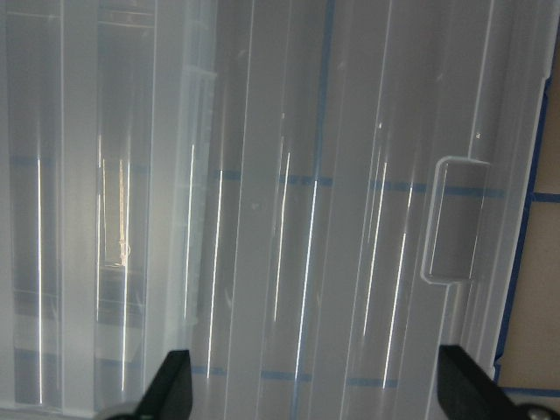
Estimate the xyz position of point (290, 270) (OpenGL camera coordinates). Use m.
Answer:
(0.010, -0.070, -0.469)

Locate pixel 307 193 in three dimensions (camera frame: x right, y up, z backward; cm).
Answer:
(2.9, 1.8, -45.3)

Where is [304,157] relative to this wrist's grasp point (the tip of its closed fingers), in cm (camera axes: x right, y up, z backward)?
(1.4, 11.5, -28.7)

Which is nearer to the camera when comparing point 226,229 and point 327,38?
point 327,38

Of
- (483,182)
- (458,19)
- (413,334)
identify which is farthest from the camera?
(413,334)

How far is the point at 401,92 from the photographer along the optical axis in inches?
17.10

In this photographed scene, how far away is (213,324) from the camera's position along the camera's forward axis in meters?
0.48

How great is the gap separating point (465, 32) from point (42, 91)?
45.2 centimetres

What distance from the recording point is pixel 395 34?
0.42 m

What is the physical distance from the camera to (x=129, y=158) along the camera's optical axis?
447mm

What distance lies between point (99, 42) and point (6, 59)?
4.03 inches

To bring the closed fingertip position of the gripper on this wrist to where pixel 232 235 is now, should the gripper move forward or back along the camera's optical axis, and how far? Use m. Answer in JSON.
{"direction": "forward", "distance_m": 0.302}

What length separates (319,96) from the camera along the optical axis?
0.44 metres

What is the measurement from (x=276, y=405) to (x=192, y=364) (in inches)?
4.51

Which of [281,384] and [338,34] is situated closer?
[338,34]

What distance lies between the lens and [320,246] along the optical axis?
46.3 centimetres

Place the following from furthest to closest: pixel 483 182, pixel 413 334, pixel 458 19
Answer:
pixel 413 334
pixel 483 182
pixel 458 19

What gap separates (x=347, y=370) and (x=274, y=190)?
0.771ft

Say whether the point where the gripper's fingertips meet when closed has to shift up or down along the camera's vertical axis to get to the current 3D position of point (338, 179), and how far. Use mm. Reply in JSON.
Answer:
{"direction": "up", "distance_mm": 91}

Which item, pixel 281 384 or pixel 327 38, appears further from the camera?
pixel 281 384

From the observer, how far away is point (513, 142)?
44.2 centimetres

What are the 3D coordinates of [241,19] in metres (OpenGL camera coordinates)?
(-0.042, 0.198, -0.424)

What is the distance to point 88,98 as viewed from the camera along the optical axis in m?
0.44

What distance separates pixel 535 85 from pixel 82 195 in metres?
0.51

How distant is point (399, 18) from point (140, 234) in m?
0.36

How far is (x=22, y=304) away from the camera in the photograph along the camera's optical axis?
0.47 meters

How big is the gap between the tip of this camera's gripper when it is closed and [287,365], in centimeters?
35.3
